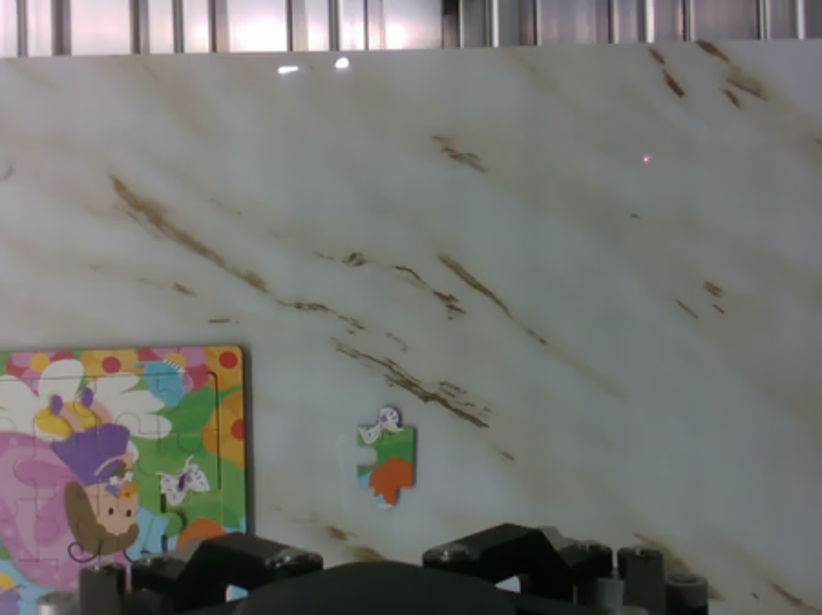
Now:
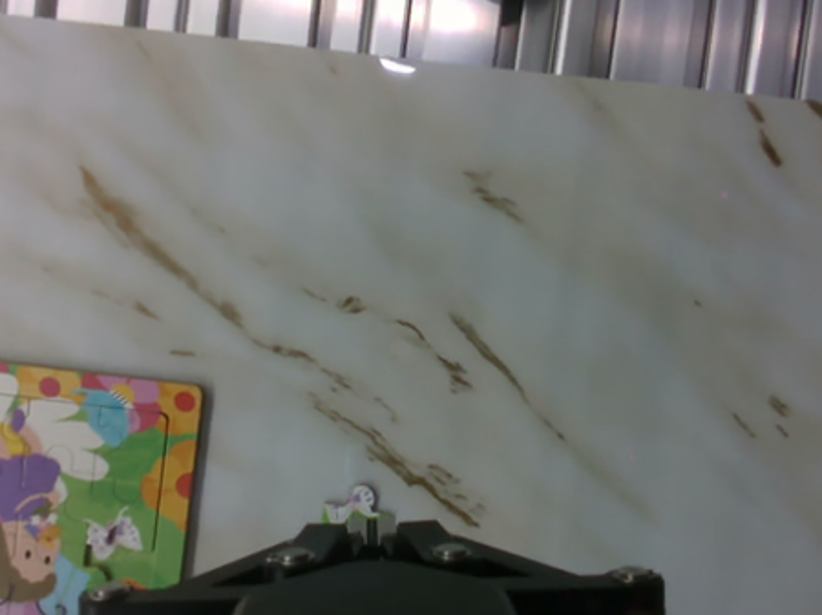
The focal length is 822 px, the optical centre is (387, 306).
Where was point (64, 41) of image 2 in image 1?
[81, 73]
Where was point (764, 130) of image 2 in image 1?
[666, 69]
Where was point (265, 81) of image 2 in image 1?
[257, 84]
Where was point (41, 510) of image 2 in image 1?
[117, 471]
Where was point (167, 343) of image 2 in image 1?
[205, 314]
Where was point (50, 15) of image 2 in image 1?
[66, 52]
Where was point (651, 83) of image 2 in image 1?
[571, 44]
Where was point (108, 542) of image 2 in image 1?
[179, 489]
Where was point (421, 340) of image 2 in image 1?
[417, 280]
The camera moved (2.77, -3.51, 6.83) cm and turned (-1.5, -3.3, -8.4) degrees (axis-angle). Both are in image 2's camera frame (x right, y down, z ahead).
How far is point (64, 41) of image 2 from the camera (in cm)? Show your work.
In image 1: (81, 73)
Lens distortion: small
Corrected for the turn = (81, 73) rotated by (1.5, 3.3, 8.4) degrees = (170, 16)
Parallax in x = 170 - 64 = 106 px
Pixels from centre = 170 - 387 = -217 px
Depth = (focal length × move right - pixels from centre × move ahead) / parallax = (822 × 2.77 - (-217) × 6.83) / 106 = (2276.94 - (-1482.11)) / 106 = 3759.05 / 106 = 35.5 cm
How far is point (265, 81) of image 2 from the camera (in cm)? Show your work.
In image 1: (257, 84)
Lens distortion: small
Corrected for the turn = (257, 84) rotated by (1.5, 3.3, 8.4) degrees = (340, 49)
Parallax in x = 340 - 265 = 75 px
Pixels from centre = 340 - 387 = -47 px
Depth = (focal length × move right - pixels from centre × move ahead) / parallax = (822 × 2.77 - (-47) × 6.83) / 75 = (2276.94 - (-321.01)) / 75 = 2597.95 / 75 = 34.6 cm
